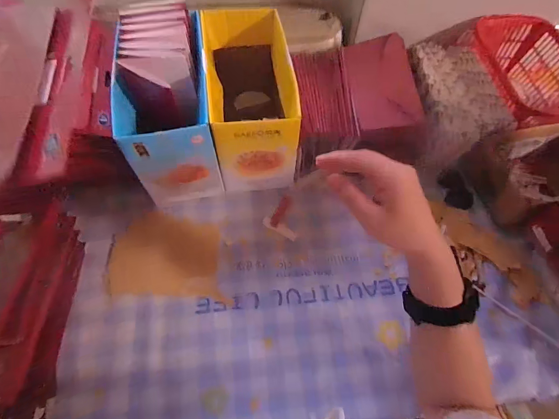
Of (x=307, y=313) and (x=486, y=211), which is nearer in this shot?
(x=307, y=313)

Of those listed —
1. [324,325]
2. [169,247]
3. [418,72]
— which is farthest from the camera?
[418,72]

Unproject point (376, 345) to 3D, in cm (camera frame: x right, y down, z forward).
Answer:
(12.9, 18.1, 44.0)

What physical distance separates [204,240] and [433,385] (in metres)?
0.34

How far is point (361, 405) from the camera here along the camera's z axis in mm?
402

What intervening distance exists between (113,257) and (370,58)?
50.1 cm

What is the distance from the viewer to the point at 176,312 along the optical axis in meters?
0.46

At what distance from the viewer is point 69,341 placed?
1.398 feet

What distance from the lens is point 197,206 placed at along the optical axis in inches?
20.63

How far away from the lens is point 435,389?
32.0 cm

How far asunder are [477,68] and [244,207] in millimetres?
459

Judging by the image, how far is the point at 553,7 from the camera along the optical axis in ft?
1.97

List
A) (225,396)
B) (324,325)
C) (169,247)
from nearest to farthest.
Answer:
1. (225,396)
2. (324,325)
3. (169,247)

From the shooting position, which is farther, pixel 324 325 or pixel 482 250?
pixel 482 250

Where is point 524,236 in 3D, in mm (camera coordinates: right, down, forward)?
(357, 40, 486)

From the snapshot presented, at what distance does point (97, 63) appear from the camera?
1.529ft

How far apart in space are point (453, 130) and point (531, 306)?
0.900 feet

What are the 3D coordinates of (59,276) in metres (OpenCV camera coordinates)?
(-0.300, 0.091, 0.453)

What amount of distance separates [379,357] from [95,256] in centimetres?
41.9

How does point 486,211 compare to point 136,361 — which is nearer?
point 136,361

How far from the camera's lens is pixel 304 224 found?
51.8 cm

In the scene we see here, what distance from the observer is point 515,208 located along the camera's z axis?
0.50 meters

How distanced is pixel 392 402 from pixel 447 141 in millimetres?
376
